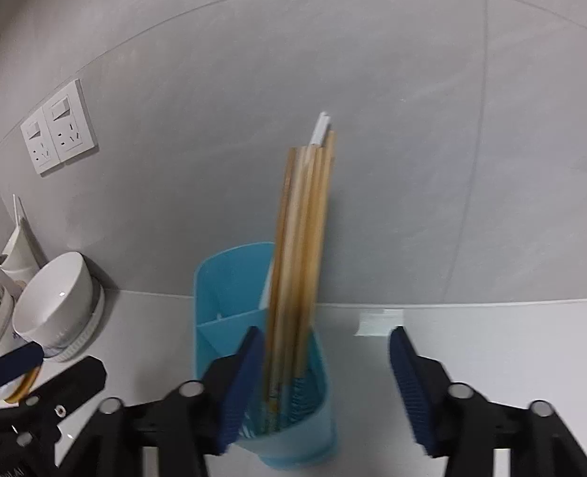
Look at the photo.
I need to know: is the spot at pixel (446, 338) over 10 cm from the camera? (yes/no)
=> Yes.
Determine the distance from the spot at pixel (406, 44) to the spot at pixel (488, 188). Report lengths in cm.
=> 14.3 cm.
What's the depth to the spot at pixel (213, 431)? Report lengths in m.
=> 0.065 m.
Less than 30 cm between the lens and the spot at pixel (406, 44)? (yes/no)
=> Yes.
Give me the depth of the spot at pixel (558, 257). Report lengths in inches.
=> 9.1 in.
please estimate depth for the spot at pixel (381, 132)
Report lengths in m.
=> 0.212 m.
